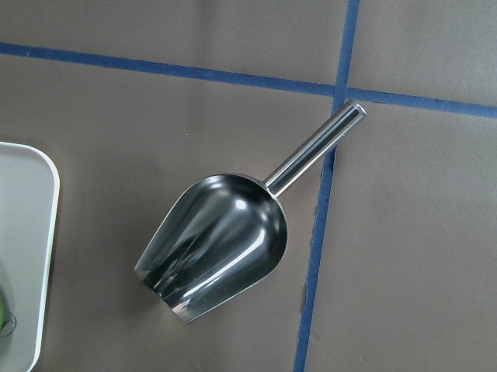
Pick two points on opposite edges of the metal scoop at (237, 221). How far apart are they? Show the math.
Actual span ≈ 23.4 cm
Edge pixels: (162, 297), (356, 103)
Span in the image = √((356 - 162)² + (297 - 103)²) = 274 px
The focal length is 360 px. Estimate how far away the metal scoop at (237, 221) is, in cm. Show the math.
Depth = focal length · actual span / span in the image = 360 · 23.4 / 274 = 30.7 cm
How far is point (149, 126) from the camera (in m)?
0.33
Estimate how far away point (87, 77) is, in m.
0.33
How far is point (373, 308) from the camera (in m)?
0.34
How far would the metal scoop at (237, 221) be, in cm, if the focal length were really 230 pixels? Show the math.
Depth = focal length · actual span / span in the image = 230 · 23.4 / 274 = 19.6 cm
